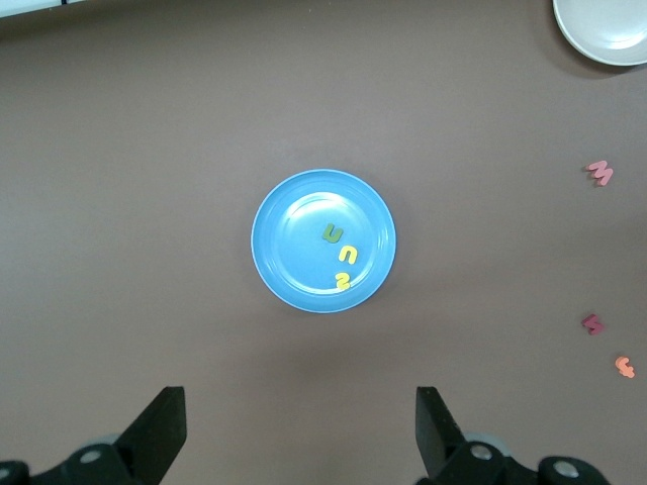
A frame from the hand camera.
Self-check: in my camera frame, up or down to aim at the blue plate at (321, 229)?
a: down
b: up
b: up
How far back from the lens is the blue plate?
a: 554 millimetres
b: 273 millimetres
a: 554 millimetres
